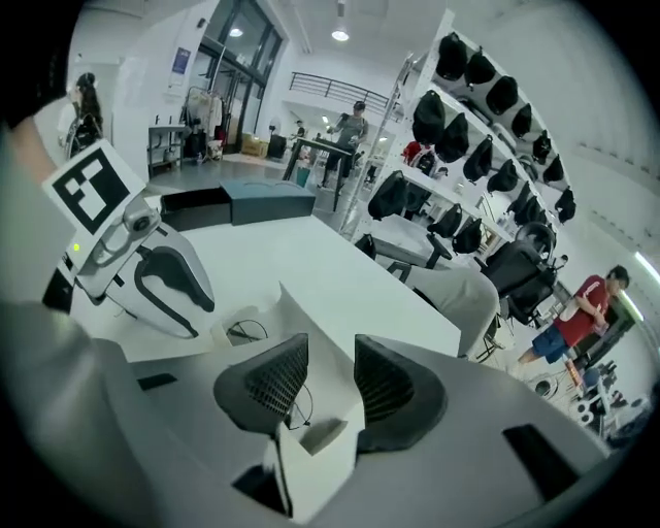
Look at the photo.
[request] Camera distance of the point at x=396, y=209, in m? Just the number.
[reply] 0.708
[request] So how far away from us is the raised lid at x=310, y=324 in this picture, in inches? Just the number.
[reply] 8.2
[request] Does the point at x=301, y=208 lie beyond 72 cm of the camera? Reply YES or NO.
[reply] NO
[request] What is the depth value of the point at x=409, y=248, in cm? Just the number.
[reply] 92.6
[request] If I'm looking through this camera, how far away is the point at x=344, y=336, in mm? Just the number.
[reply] 210
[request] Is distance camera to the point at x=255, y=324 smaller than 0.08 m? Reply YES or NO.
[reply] NO
